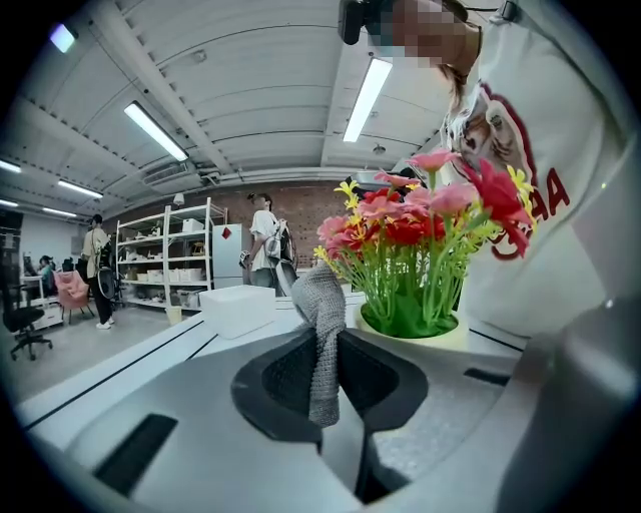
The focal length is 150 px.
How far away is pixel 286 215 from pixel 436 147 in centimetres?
310.6

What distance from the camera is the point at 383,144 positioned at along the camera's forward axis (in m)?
2.374

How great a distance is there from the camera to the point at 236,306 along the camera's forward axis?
231mm

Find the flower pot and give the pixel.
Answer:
(441,333)

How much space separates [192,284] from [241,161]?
8.324ft

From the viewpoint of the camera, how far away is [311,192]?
304.6 cm

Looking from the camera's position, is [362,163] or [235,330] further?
[362,163]

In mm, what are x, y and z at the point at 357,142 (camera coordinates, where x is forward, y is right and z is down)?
(2358, 628, -2044)

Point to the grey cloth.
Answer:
(324, 346)

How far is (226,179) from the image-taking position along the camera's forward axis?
260.8 cm

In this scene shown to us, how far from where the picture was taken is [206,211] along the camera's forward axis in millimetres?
2159

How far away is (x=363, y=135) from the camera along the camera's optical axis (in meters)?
2.170

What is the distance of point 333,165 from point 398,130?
5.039 ft

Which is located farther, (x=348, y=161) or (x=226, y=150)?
(x=348, y=161)

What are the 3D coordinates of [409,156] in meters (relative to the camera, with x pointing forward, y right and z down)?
(2.666, 1.863, -2.112)

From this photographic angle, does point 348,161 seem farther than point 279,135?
Yes

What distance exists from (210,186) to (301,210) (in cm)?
212.6

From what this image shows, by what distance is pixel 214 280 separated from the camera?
2233mm

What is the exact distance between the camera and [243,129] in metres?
1.822
